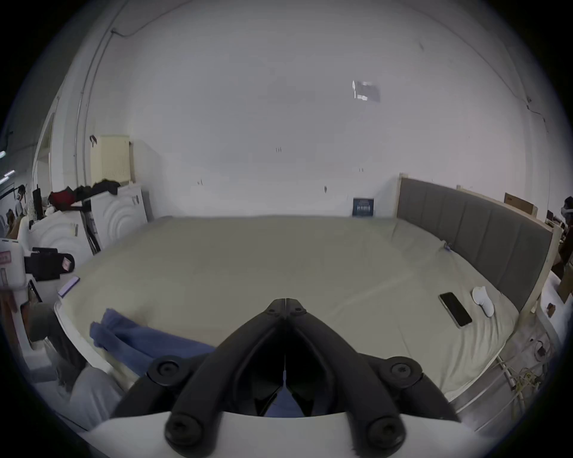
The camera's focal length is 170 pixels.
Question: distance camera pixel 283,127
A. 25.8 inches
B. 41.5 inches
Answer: B

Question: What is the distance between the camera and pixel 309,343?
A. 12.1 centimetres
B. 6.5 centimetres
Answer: B

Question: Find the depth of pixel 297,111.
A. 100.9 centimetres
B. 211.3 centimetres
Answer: A

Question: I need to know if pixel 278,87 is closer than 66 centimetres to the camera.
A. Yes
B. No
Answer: B

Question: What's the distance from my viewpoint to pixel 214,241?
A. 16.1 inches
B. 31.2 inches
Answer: B

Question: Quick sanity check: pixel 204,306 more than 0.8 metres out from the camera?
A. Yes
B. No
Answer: B

